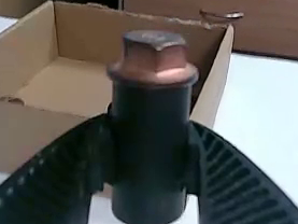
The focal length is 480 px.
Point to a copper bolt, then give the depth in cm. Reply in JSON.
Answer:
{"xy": [153, 54], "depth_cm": 11.6}

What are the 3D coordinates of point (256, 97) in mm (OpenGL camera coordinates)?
(88, 12, -392)

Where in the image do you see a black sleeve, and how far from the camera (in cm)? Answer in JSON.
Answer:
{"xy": [150, 97], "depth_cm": 11.9}

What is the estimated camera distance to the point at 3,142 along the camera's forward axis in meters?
0.280

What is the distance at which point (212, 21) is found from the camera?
1.252 m

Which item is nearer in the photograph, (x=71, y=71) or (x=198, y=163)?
(x=198, y=163)

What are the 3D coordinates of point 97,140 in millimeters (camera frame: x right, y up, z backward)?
(-13, -7, -121)

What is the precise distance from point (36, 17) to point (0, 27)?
0.403ft

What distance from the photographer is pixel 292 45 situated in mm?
1253

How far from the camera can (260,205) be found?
0.099m

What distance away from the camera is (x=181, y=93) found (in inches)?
4.77

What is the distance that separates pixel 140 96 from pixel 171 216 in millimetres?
36

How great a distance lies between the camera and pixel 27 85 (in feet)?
1.248

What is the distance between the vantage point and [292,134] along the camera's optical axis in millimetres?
349

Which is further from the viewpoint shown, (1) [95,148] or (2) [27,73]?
(2) [27,73]

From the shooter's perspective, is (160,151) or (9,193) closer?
(9,193)

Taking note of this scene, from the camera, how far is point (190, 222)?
267 millimetres

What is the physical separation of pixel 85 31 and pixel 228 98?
0.132 metres

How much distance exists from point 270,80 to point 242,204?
1.090 ft
